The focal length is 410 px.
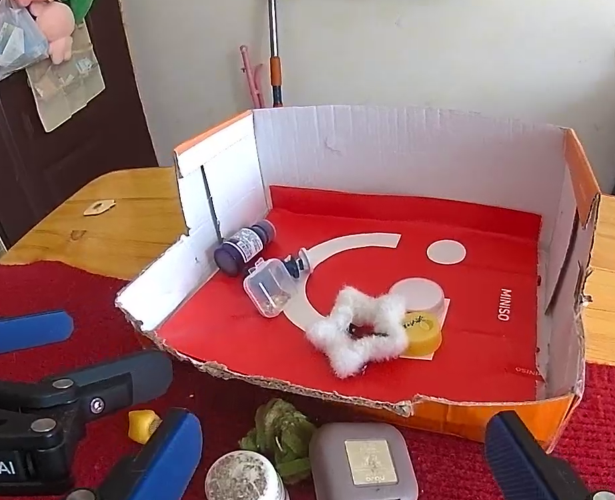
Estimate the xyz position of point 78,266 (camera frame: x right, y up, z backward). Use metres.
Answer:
(-0.260, -0.010, -0.416)

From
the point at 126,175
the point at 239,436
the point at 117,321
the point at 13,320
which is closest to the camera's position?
the point at 13,320

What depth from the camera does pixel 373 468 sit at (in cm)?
16.2

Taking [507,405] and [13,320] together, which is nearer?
[507,405]

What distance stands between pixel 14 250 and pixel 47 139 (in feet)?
3.138

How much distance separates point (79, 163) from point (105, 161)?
13.6 centimetres

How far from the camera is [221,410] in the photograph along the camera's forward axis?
0.232 metres

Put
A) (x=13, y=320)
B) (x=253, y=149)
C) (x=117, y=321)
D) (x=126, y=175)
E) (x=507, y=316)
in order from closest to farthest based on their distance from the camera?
1. (x=13, y=320)
2. (x=507, y=316)
3. (x=117, y=321)
4. (x=253, y=149)
5. (x=126, y=175)

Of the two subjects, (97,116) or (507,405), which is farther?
(97,116)

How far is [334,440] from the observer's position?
170mm

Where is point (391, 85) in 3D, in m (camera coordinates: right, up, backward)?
(0.256, 0.533, -1.228)

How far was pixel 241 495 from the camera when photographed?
0.509 feet

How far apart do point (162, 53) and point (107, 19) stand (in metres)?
0.299

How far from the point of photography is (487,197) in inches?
12.53

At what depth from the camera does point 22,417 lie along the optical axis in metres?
0.091

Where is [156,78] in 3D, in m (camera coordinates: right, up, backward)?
(-0.634, 0.729, -1.542)

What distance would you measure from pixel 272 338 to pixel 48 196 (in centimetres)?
137.5

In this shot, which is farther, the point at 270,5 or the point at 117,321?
the point at 270,5

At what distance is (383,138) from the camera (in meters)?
0.335

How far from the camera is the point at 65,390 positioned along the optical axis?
4.09 inches

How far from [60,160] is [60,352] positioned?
1.287 m

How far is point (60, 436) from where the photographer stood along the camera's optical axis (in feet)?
0.288

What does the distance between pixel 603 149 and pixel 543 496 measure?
4.481 feet
